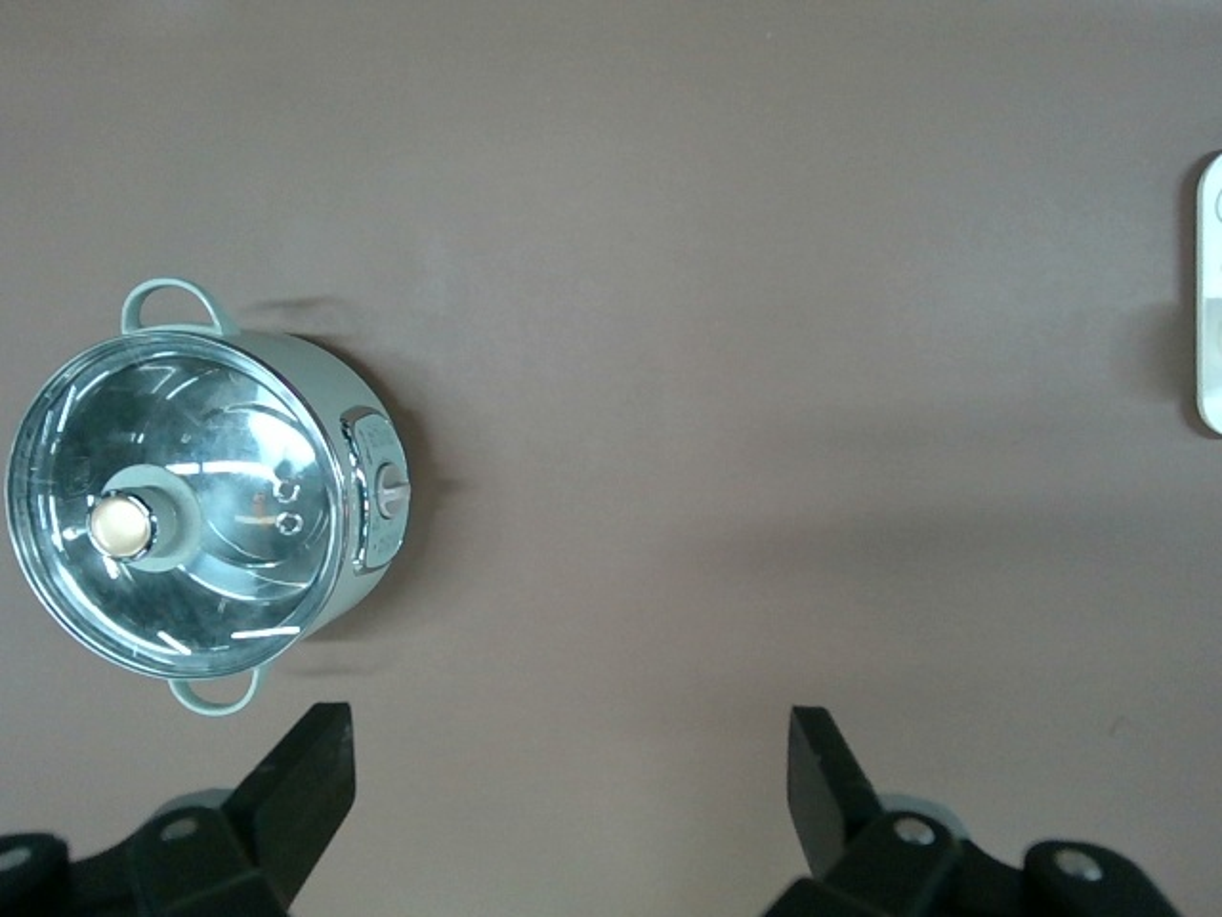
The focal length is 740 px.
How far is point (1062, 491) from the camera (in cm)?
59.5
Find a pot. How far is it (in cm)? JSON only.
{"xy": [281, 482], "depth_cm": 55.7}
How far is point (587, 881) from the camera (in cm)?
66.5
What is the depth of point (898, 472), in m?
0.601
